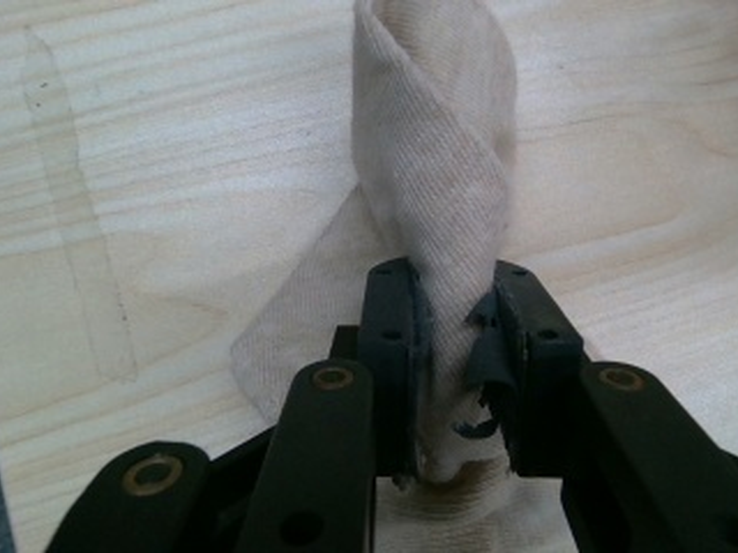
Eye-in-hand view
**Question:** Distance from camera: which is greater, the spot at column 287, row 358 or the spot at column 155, row 65? Answer in a sentence.
**Answer:** Ranking the spot at column 287, row 358 and the spot at column 155, row 65 by depth, the farther comes out as the spot at column 155, row 65.

**Question:** Estimate the true distance between the spot at column 287, row 358 and the sock near column 439, row 148. In centimetres, please. No need to be exact. Answer in a sentence.
**Answer:** The direct distance between the spot at column 287, row 358 and the sock near column 439, row 148 works out to 5cm.

**Question:** Please identify which of the spot at column 146, row 61 and the sock near column 439, row 148 is nearest the camera. Answer in a sentence.
**Answer:** In this photo, of the spot at column 146, row 61 and the sock near column 439, row 148, the one closer to the camera is the sock near column 439, row 148.

**Question:** Work out how far the spot at column 709, row 342 is from the camera's viewpoint. In centimetres, please. No need to be exact. Answer in a sentence.
**Answer:** The spot at column 709, row 342 is at a depth of 12cm.

**Question:** Distance of the spot at column 58, row 358 from the lens (centimetres)? No need to be exact. Answer in a sentence.
**Answer:** The camera's distance to the spot at column 58, row 358 comes out to 13cm.

